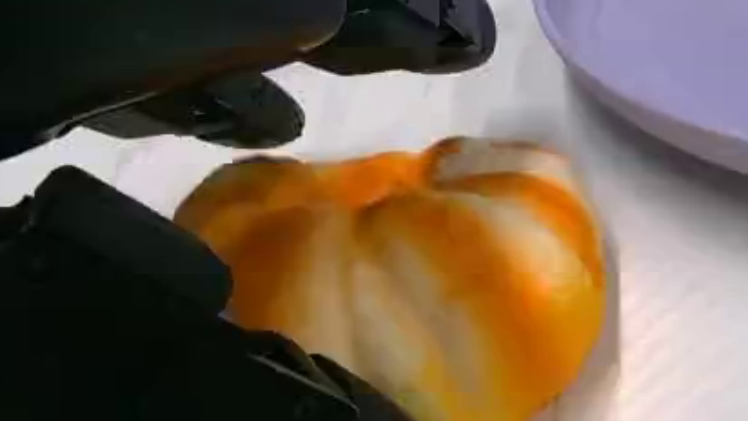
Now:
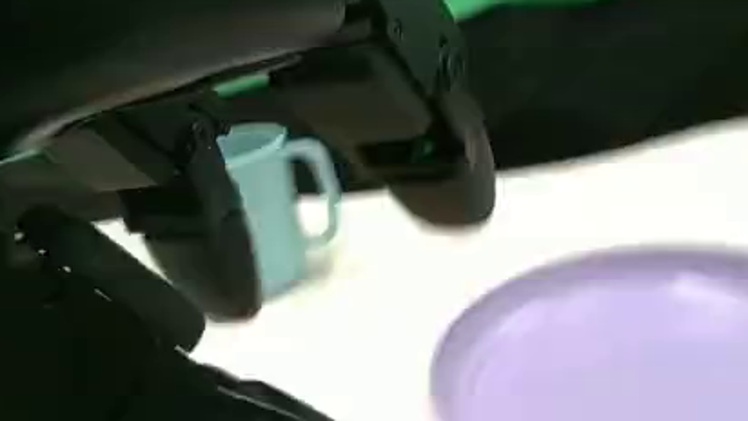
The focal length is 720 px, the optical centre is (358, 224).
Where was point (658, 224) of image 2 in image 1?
out of view
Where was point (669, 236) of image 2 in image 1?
out of view
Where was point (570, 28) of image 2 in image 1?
out of view
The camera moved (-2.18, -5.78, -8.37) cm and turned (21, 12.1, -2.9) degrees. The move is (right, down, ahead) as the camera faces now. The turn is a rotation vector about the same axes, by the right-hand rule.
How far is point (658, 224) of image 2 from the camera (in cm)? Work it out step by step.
In image 1: out of view, so can't triangulate
Depth by eye ~ 45.7 cm
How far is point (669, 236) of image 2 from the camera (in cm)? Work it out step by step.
In image 1: out of view, so can't triangulate
Depth by eye ~ 43.6 cm
